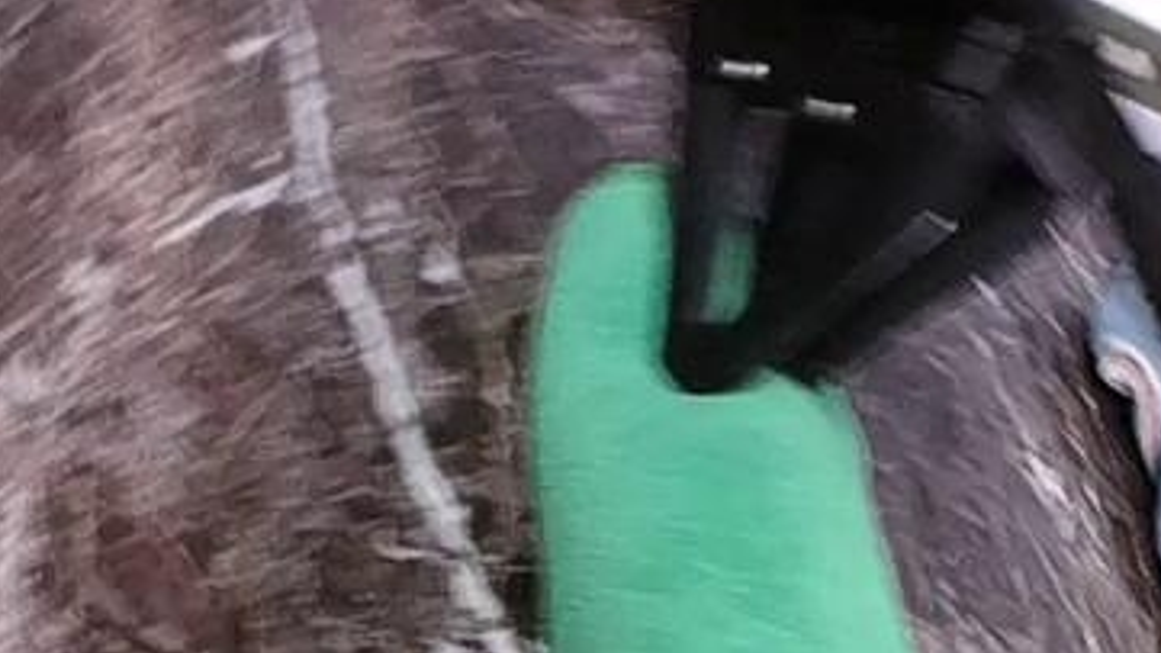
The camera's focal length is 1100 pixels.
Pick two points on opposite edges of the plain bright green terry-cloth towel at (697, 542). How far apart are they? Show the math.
Actual span ≈ 5.9 cm
Edge pixels: (546, 565), (873, 517)
Span in the image = √((873 − 546)² + (565 − 517)²) = 331 px
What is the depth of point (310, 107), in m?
0.23
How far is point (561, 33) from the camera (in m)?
0.31
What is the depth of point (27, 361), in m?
0.16
